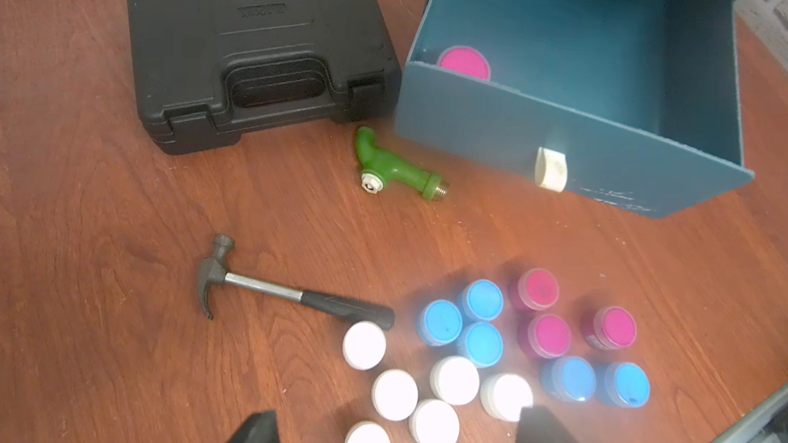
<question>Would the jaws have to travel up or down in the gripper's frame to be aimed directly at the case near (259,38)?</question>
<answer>Up.</answer>
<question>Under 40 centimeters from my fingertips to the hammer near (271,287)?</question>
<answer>Yes.</answer>
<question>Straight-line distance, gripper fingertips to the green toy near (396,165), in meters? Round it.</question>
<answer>~0.30 meters.</answer>
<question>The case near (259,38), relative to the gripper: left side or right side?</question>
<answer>Left.</answer>
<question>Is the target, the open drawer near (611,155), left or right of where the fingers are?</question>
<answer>Right.</answer>
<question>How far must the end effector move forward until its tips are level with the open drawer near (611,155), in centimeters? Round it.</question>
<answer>~13 centimeters.</answer>
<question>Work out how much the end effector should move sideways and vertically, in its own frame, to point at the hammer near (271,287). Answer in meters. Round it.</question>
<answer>Left: 0.11 meters; down: 0.13 meters.</answer>
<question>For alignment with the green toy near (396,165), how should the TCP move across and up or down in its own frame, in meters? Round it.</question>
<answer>Left: 0.01 meters; down: 0.06 meters.</answer>
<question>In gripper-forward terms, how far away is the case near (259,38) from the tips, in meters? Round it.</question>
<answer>~0.33 meters.</answer>
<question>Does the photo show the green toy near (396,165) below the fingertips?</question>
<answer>No.</answer>
